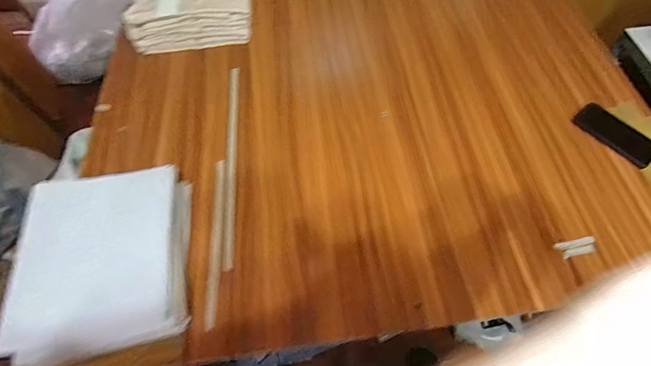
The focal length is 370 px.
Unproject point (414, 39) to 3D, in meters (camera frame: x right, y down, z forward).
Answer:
(0.228, -0.364, 0.921)

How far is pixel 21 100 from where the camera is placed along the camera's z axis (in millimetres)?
1632

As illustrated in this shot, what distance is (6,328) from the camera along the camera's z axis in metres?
0.53

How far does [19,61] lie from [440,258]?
6.243 ft

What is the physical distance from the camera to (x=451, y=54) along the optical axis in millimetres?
888

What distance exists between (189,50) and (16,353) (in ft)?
2.22

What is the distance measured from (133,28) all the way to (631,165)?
1.10 meters

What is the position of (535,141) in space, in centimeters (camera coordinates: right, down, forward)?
(45.0, -8.9, 75.9)

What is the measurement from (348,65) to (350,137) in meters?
0.22

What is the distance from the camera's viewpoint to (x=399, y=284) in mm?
624

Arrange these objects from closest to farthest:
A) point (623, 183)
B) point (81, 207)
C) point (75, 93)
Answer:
point (81, 207)
point (623, 183)
point (75, 93)

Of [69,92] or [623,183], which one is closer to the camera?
[623,183]

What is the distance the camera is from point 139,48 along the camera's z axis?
88.6cm

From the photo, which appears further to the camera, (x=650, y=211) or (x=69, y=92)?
(x=69, y=92)

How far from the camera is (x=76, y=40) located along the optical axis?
1.85 metres

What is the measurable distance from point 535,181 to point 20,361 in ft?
2.84

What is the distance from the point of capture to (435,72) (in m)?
0.86

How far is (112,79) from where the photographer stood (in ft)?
2.91

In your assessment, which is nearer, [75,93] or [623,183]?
[623,183]

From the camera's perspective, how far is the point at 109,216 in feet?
2.05

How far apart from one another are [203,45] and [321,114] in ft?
1.15

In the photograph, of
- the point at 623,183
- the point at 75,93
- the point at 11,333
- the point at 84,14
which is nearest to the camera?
the point at 11,333

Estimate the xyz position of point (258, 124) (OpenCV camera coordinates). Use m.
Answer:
(-0.139, -0.124, 0.802)
